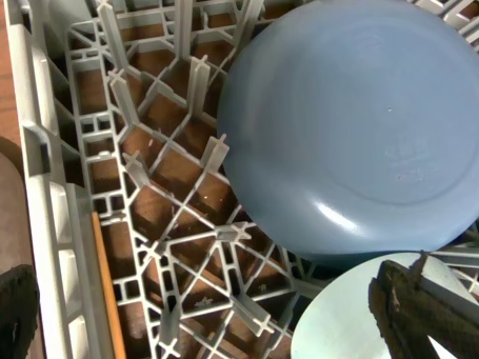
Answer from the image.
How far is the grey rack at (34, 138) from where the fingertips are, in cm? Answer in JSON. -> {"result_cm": 14.9}
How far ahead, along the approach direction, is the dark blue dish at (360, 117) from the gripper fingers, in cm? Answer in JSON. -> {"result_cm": 12.5}
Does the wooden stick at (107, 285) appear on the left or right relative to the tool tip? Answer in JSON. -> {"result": "left"}
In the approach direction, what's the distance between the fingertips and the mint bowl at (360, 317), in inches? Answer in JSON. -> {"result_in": 2.4}
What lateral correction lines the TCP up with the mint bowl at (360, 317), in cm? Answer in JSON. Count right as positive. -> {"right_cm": 8.6}
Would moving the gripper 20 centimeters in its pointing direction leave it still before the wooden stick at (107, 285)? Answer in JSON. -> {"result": false}
